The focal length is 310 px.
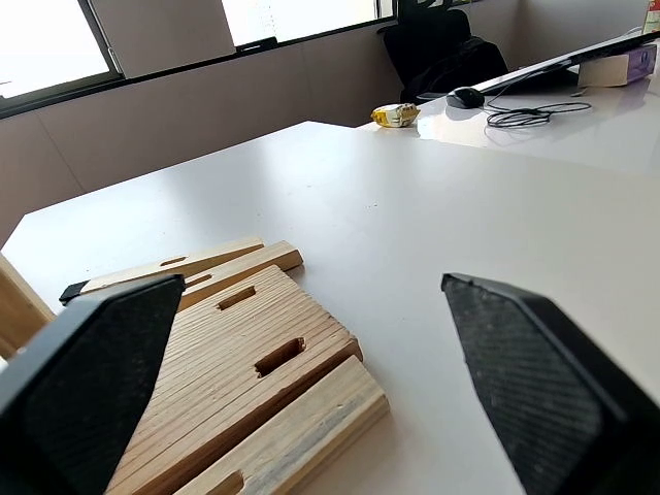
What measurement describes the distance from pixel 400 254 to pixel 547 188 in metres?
0.209

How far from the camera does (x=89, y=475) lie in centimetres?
6.1

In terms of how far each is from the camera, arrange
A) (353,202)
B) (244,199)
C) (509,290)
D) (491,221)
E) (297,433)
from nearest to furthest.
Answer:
(509,290), (297,433), (491,221), (353,202), (244,199)

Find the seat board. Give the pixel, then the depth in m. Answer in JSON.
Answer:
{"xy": [248, 371], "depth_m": 0.211}

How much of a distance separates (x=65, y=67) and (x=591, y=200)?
1.632m

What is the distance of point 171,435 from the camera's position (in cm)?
18.4

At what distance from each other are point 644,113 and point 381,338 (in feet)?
2.067

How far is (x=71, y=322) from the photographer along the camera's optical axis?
0.204ft

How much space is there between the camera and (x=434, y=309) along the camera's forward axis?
25.4cm

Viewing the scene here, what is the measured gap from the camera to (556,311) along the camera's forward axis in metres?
0.061

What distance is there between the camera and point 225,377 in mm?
210

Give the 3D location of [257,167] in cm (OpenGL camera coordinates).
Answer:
(-13.4, 20.8, -66.5)

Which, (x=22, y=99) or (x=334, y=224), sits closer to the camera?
(x=334, y=224)

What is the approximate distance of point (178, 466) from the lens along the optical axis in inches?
6.72

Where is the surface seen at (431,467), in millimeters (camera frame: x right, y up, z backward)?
(59, -106, -165)

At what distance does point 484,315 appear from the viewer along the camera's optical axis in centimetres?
7.6

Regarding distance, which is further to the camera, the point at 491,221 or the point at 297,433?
the point at 491,221

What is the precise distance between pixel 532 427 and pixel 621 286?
259 mm
